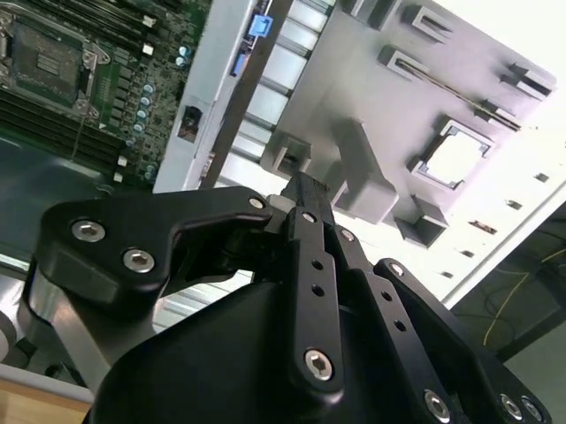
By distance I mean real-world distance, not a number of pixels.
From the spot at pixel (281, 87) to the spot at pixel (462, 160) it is 19.4 centimeters.
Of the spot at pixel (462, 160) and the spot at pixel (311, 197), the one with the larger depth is the spot at pixel (462, 160).
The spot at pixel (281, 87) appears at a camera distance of 33.9 centimeters.
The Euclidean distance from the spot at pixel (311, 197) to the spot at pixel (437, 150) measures 25.2 centimeters.
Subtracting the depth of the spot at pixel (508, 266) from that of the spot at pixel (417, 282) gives -135.5 centimeters.
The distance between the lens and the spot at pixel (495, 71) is 31.9 centimeters.
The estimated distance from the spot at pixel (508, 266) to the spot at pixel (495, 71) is 143.0 centimeters.
